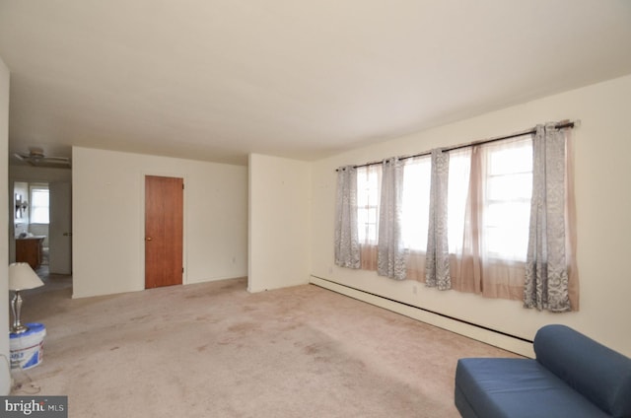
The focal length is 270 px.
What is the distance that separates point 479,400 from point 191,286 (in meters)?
5.16

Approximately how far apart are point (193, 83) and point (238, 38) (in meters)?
0.84

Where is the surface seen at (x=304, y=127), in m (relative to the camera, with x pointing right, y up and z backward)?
(-0.15, 1.08, -3.60)

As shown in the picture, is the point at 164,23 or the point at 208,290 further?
the point at 208,290

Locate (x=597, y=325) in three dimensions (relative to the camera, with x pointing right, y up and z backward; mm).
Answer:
(2425, -1003, -2332)

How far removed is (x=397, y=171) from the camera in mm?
3926

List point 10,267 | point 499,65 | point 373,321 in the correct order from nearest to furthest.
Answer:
1. point 499,65
2. point 10,267
3. point 373,321

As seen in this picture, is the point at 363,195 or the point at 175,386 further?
the point at 363,195

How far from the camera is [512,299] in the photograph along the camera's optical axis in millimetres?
2811

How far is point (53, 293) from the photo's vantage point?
487 centimetres

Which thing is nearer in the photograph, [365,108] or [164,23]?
[164,23]

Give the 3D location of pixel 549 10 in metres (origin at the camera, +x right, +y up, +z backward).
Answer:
(1.31, 1.11, -1.52)

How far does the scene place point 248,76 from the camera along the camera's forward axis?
7.43 feet

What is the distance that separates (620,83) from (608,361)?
7.37ft

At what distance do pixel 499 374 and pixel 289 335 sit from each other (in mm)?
2102

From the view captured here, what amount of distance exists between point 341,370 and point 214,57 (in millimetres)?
2782

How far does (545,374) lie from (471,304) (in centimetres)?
148

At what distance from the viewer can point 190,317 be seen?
3.70 meters

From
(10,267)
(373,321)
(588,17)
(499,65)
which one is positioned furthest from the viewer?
(373,321)

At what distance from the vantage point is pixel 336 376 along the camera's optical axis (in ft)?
7.72

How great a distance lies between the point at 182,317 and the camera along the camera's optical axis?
370cm

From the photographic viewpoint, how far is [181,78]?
2.31 metres

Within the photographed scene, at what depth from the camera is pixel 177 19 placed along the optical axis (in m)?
1.60
